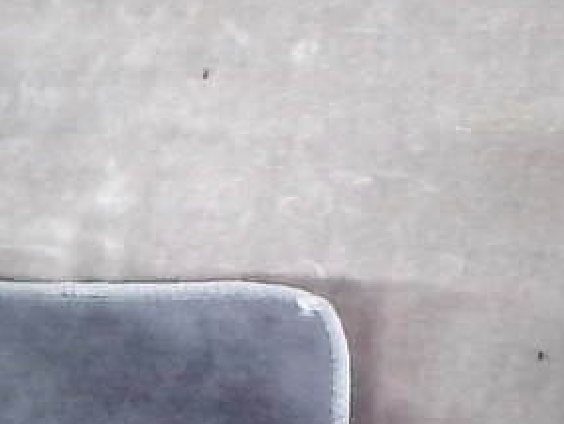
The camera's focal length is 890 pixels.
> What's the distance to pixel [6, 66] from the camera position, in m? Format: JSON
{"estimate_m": 0.391}
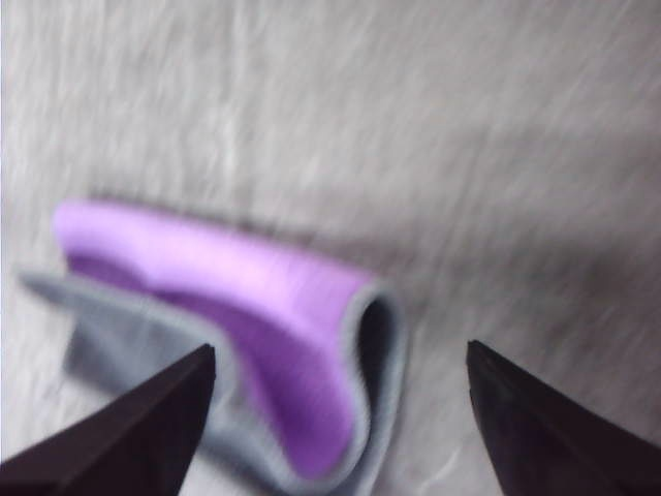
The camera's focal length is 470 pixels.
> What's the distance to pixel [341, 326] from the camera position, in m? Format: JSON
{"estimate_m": 0.138}
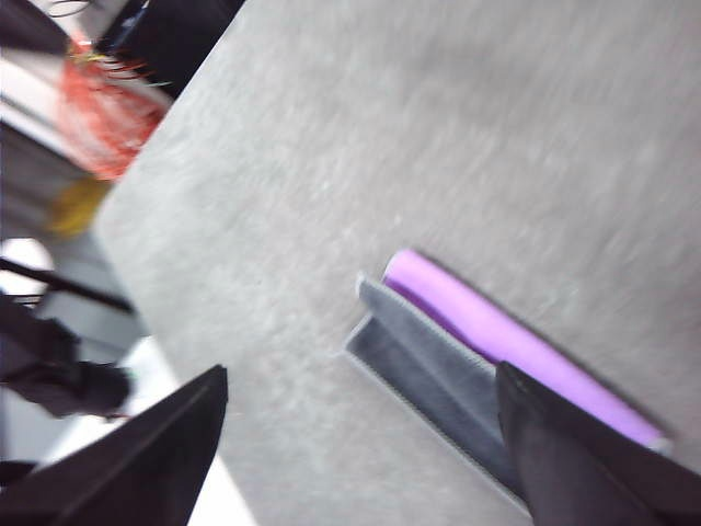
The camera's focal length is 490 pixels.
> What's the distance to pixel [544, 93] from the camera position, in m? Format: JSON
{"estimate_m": 0.450}
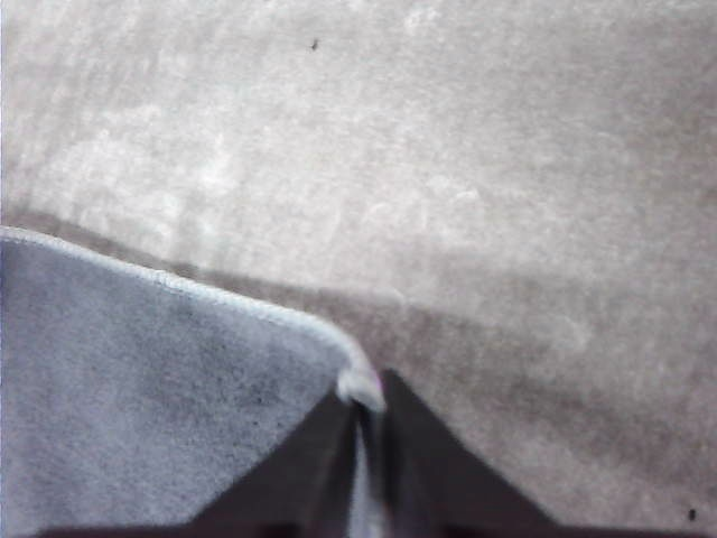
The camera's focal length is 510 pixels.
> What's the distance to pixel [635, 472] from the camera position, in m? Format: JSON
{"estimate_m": 0.107}
